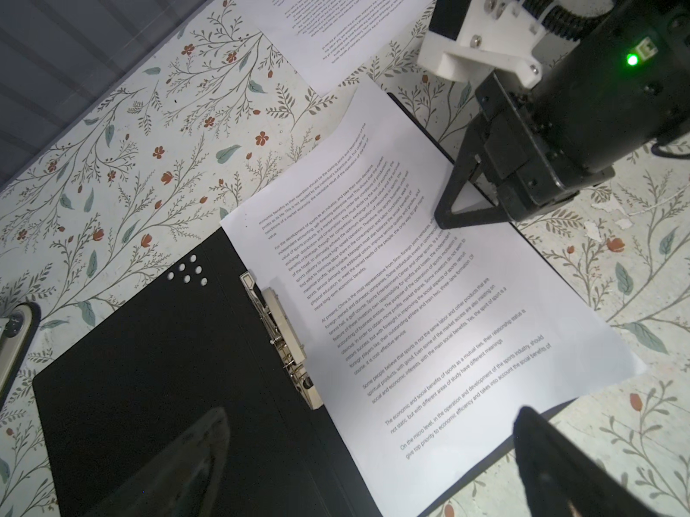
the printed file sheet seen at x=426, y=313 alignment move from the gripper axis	Right: 5.1 cm and down: 6.2 cm.
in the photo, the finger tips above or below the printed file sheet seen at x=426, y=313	Below.
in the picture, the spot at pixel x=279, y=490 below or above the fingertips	Below.
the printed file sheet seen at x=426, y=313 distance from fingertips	16.1 cm.
